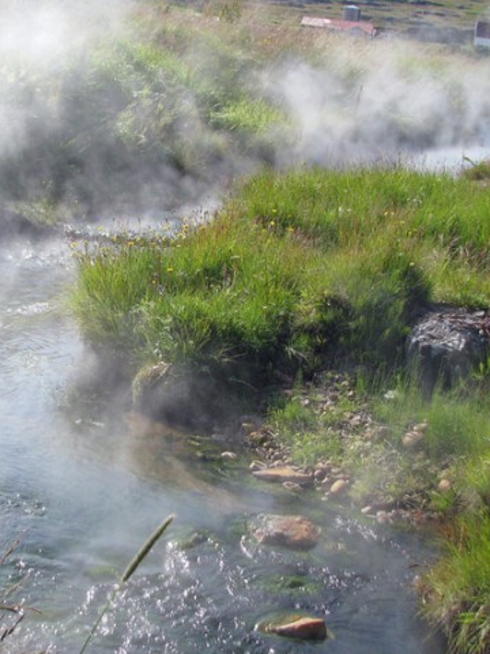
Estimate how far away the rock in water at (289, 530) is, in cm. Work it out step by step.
Opposite edges: (252, 529), (318, 537)
True size ≈ 38.1 cm
Size in pixels = √((318 − 252)² + (537 − 529)²) = 66 px
Focal length ≈ 930 px
Distance from the camera = focal length × true size / size in pixels = 930 × 38.1 / 66 = 536.9 cm
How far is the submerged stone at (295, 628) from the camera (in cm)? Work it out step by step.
Opposite edges: (263, 627), (327, 631)
True size ≈ 30.3 cm
Size in pixels = √((327 − 263)² + (631 − 627)²) = 64 px
Distance from the camera = focal length × true size / size in pixels = 930 × 30.3 / 64 = 440.3 cm
